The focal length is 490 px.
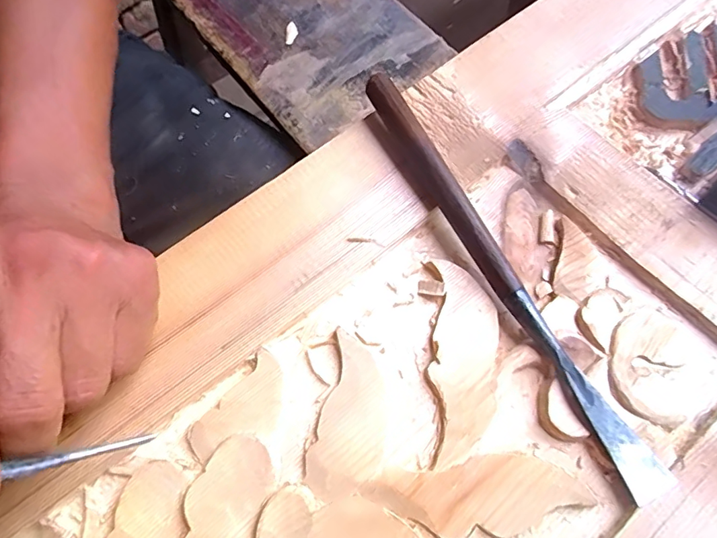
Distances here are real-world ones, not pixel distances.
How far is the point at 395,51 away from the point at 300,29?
0.081 meters

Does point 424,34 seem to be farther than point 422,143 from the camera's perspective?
Yes

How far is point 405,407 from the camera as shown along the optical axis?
0.795 ft

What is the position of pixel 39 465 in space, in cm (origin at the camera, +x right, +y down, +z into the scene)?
(-11.9, 7.3, 18.3)

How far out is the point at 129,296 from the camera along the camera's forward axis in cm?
20.7

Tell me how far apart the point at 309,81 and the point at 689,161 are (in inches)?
10.35

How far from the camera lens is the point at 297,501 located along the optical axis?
0.729 feet

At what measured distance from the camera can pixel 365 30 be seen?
403 mm

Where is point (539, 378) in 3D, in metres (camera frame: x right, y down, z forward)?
(0.091, 0.055, 0.248)

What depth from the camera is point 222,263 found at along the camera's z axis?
26.8 centimetres

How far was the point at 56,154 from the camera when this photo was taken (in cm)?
25.6

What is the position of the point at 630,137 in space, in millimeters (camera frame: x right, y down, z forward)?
(170, -82, 307)

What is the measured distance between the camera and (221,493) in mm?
224

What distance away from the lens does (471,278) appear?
10.40 inches

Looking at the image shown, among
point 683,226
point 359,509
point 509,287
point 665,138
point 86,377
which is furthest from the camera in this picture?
point 665,138

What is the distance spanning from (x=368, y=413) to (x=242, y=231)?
0.120 m

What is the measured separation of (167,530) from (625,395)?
222 mm

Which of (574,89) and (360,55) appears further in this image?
(360,55)

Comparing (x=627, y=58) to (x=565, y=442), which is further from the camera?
(x=627, y=58)

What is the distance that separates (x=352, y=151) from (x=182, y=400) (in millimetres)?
168

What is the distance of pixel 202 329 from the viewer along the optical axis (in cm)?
25.1

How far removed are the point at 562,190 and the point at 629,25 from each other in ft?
0.490

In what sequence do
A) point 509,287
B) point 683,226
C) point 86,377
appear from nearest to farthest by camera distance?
1. point 86,377
2. point 509,287
3. point 683,226
